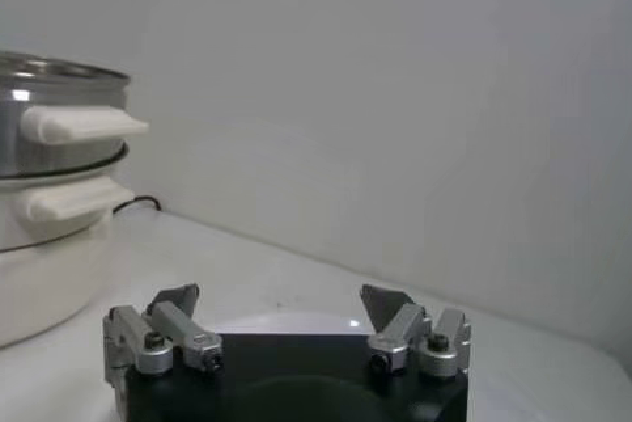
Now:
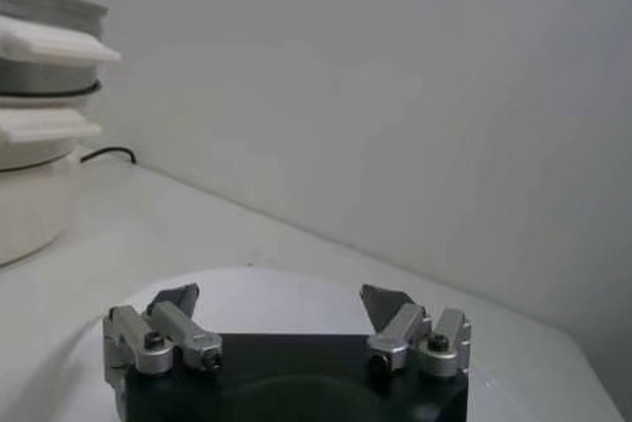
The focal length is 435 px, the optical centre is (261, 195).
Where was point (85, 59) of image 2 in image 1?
[118, 135]
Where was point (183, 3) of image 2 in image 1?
[196, 55]
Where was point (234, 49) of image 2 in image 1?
[248, 94]
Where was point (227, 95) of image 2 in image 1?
[244, 138]
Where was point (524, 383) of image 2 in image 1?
[565, 410]
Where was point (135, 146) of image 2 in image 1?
[160, 193]
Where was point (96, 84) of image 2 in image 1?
[123, 148]
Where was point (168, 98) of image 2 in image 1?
[187, 145]
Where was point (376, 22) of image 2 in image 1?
[382, 60]
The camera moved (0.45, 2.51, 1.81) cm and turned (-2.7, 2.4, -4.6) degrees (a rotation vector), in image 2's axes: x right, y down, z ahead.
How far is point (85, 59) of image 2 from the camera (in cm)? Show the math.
Match in image 1: (118, 135)
Lens distortion: small
Corrected for the turn = (118, 135) rotated by (2.7, -2.4, 4.6) degrees = (103, 101)
Parallax in y = 101 - 59 = 42 px
Pixels from centre = 101 - 195 = -94 px
Depth = (focal length * move down - pixels from centre * move ahead) / parallax = (435 * 2.51 - (-94) * 1.81) / 42 = (1091.85 - (-170.14)) / 42 = 1261.99 / 42 = 30.0 cm
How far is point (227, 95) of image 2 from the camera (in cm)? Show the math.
Match in image 1: (244, 138)
Lens distortion: small
Corrected for the turn = (244, 138) rotated by (2.7, -2.4, 4.6) degrees = (231, 115)
Parallax in y = 115 - 95 = 20 px
Pixels from centre = 115 - 195 = -80 px
Depth = (focal length * move down - pixels from centre * move ahead) / parallax = (435 * 2.51 - (-80) * 1.81) / 20 = (1091.85 - (-144.8)) / 20 = 1236.65 / 20 = 61.8 cm
